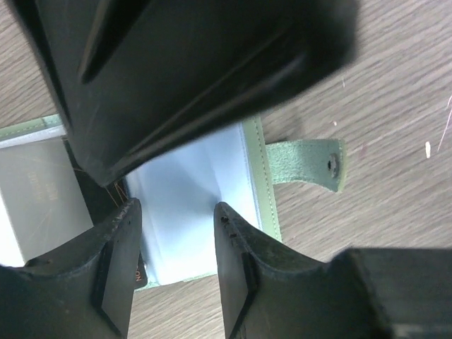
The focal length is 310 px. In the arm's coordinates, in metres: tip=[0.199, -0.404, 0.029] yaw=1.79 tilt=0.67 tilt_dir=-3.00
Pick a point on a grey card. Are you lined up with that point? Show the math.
Grey card: pixel (41, 192)
Going straight down, the gripper lands at: (176, 205)
Gap right in the picture ≈ -0.064 m
Gap up in the picture ≈ 0.009 m
Picture right, in the arm's axes = (cos(yaw), sin(yaw)) = (cos(1.79), sin(1.79)) = (-0.217, 0.976)
Picture up, in the arm's axes = (-sin(yaw), cos(yaw)) = (-0.976, -0.217)
Move = gap right × picture right + gap up × picture up = -0.064 × (-0.217, 0.976) + 0.009 × (-0.976, -0.217) = (0.005, -0.064) m
Goal = tip + move = (0.199, -0.404) + (0.005, -0.064) = (0.204, -0.468) m
Distance to move = √(0.005² + (-0.064)²) = 0.064 m
Lined up (within 0.02 m)? 0.064 ≥ 0.02, so no
